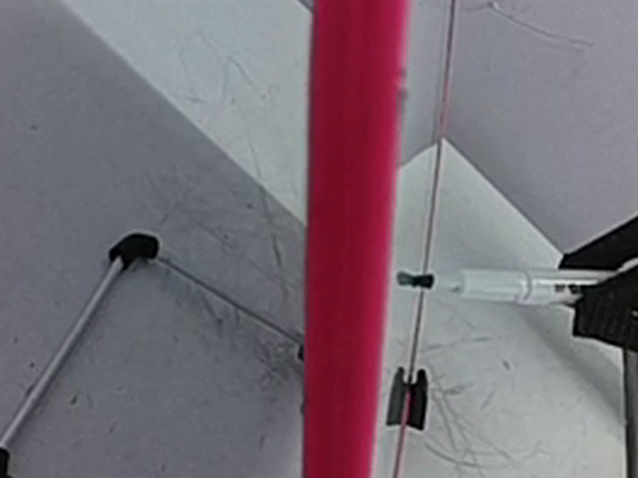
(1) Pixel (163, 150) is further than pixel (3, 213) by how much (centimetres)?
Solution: The camera's distance to pixel (163, 150) is greater than its distance to pixel (3, 213) by 10.3 cm.
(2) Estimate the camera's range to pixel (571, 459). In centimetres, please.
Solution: Relative to the camera, pixel (571, 459) sits at a depth of 51.3 cm.
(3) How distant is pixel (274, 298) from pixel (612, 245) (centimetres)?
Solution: Between pixel (612, 245) and pixel (274, 298), the distance is 21.3 cm.
